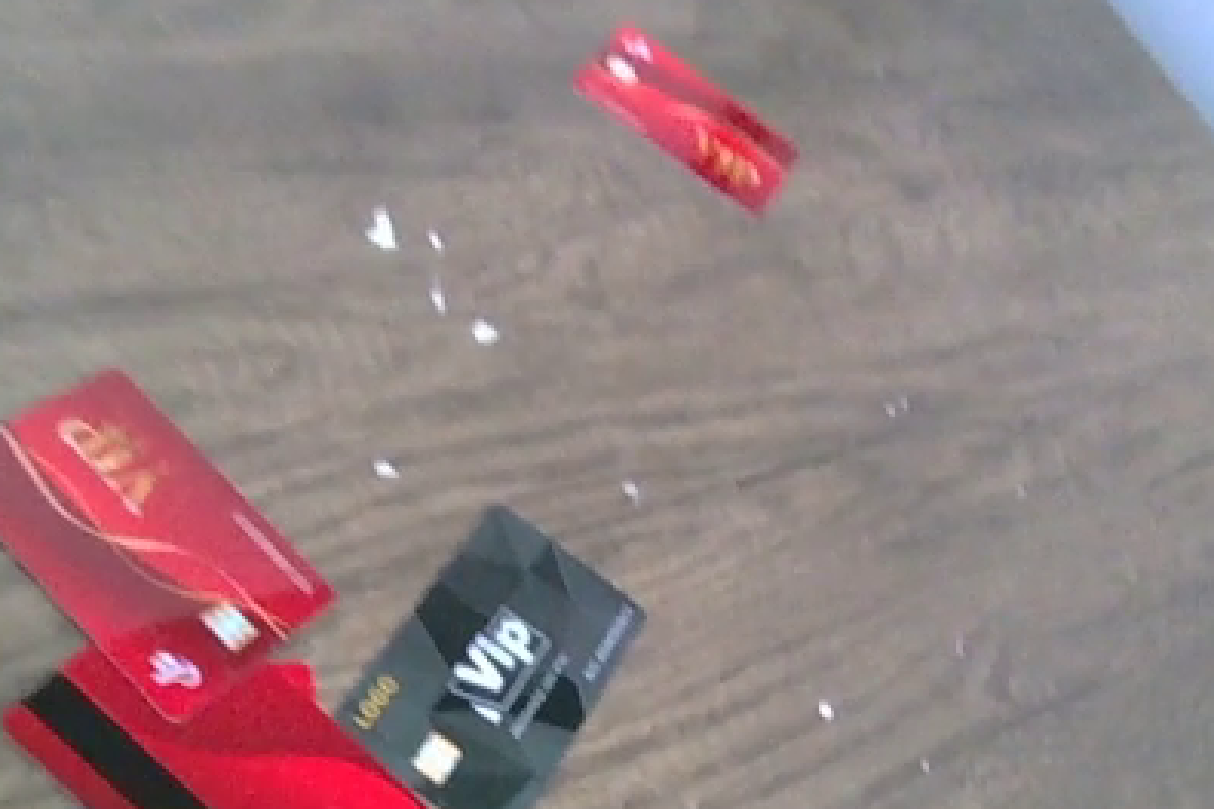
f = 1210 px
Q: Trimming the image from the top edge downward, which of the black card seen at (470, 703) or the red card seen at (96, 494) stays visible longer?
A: the black card
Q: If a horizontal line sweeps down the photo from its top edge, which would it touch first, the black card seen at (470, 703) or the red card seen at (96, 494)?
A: the red card
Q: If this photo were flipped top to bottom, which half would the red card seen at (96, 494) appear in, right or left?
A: left
